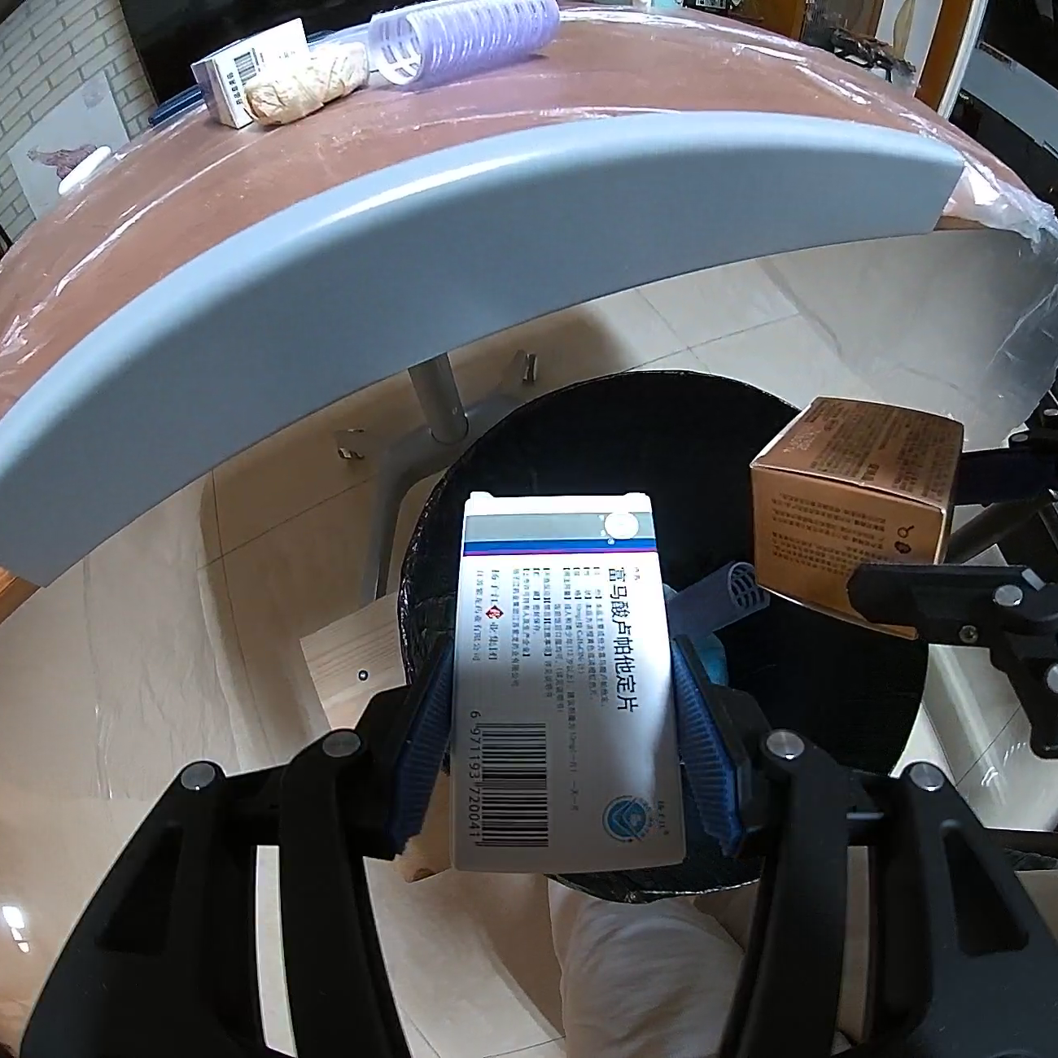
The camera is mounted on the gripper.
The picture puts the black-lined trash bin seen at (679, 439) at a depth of 26.2 cm.
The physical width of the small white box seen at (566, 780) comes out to 4.8 cm.
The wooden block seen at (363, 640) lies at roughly 41.1 cm from the camera.
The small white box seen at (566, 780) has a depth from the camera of 9.5 cm.
